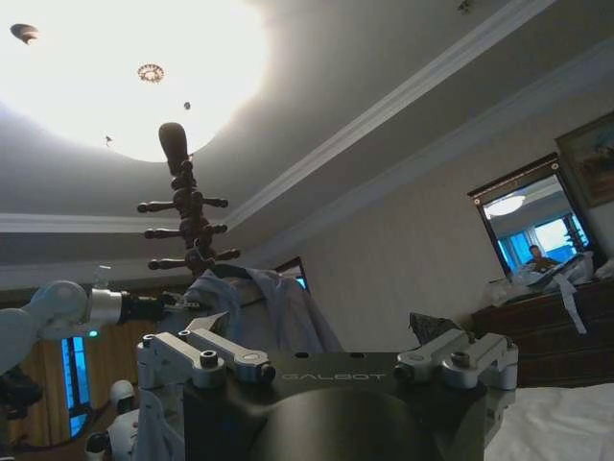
quick q: the surface at (177, 72) under 1 meter from the cam? True or false?
False
From the camera, how far is the surface at (18, 263), in m?
Approx. 3.72 meters
what is distance between the surface at (400, 296) and the surface at (439, 184)
Use m.
Approx. 1.24 meters
What's the length of the vector from the surface at (177, 72) to the surface at (181, 184), in m?
Approx. 1.29 meters
Which sits further from the lens, the surface at (381, 262) or the surface at (181, 184)?
The surface at (381, 262)
In this picture, how far from the camera is the surface at (482, 170), in m?
Approx. 3.43 meters
